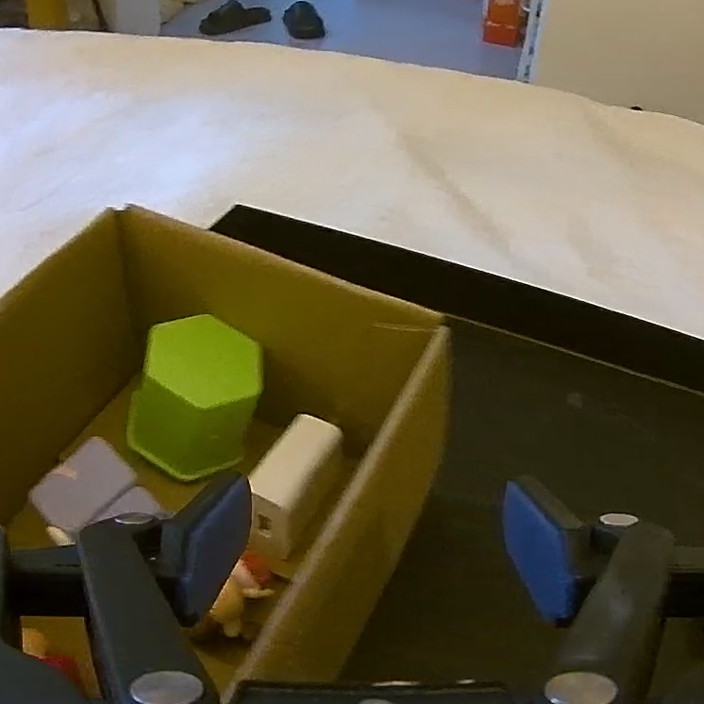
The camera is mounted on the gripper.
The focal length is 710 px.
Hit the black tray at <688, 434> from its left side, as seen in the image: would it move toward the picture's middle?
no
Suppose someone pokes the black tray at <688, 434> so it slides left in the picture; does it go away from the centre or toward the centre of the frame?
toward the centre
